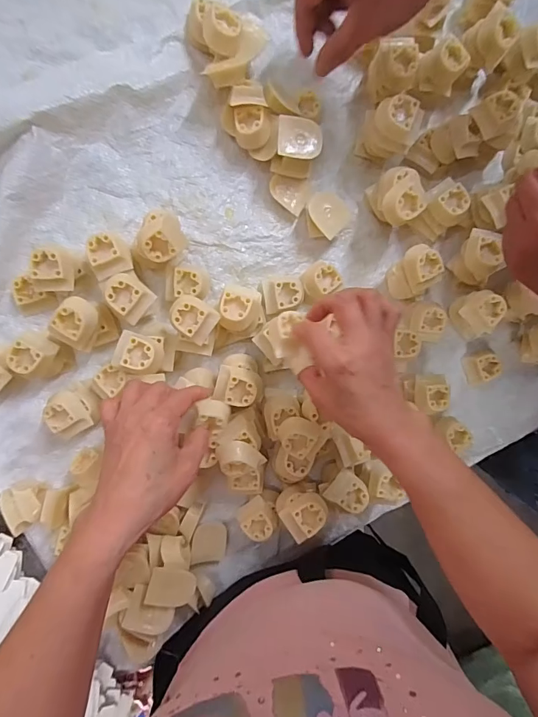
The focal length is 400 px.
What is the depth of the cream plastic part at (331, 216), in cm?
44.8
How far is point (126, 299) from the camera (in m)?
0.381
